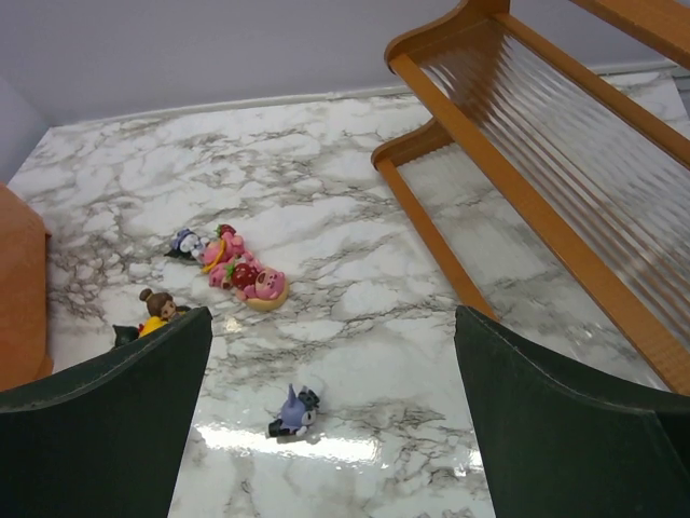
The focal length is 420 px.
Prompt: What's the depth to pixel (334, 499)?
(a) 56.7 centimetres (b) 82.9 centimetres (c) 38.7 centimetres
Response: (c)

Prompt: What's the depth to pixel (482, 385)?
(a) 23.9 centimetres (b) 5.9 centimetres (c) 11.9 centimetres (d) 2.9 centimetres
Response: (c)

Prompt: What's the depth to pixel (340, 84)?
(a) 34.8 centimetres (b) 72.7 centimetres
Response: (b)

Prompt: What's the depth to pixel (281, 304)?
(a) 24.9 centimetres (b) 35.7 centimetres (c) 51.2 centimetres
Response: (c)

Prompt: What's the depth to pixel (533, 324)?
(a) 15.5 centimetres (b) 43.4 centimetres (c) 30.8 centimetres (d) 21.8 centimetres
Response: (b)

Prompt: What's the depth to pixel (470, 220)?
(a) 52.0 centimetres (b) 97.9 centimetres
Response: (a)

